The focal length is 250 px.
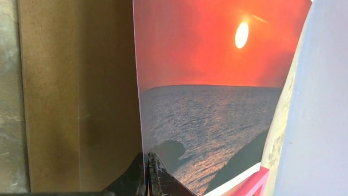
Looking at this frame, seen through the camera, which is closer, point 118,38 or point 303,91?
point 118,38

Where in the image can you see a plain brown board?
(71, 89)

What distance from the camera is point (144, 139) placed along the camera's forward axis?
7.09 inches

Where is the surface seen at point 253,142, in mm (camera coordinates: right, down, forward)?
(122, 70, 393)

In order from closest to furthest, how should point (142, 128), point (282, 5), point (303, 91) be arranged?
point (142, 128), point (282, 5), point (303, 91)

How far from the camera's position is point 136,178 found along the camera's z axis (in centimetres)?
9.5

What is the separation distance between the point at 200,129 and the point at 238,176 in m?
0.172

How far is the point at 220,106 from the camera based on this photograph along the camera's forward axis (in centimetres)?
27.1

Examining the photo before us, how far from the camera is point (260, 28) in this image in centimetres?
30.0

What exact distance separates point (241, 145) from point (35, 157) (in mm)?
292

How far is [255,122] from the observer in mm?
374

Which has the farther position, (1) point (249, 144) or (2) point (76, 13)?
(1) point (249, 144)

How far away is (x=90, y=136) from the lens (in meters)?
0.142

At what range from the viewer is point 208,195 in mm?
306

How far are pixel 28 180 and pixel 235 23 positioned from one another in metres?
0.218

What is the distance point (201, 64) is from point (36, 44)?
142 mm

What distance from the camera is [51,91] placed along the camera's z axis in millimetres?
117

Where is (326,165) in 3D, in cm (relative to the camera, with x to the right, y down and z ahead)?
(32.4, 14.6, 54.7)
